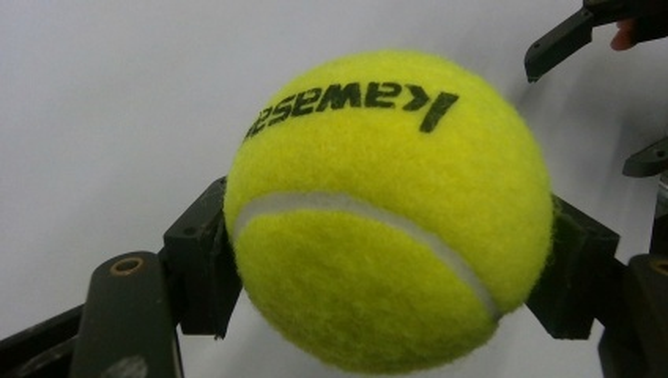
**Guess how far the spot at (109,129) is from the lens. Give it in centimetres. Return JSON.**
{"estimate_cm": 17.9}

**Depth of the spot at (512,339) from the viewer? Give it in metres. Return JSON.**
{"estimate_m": 0.182}

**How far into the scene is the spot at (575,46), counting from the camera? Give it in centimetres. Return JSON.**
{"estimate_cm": 19.5}

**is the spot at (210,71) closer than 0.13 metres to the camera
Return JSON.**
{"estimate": false}

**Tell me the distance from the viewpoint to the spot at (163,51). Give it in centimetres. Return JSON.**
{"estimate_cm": 20.3}

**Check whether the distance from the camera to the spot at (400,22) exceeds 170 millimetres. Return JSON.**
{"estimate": true}

